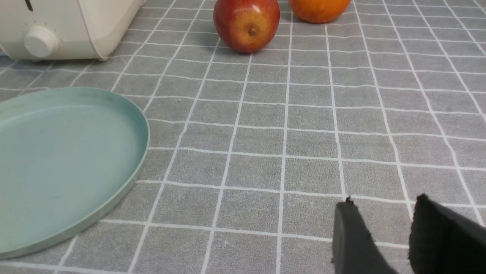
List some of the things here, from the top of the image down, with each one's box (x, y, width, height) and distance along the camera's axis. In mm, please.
- red apple: [213, 0, 67, 53], 393 mm
- white toaster: [0, 0, 144, 61], 361 mm
- light green plate: [0, 88, 150, 171], 301 mm

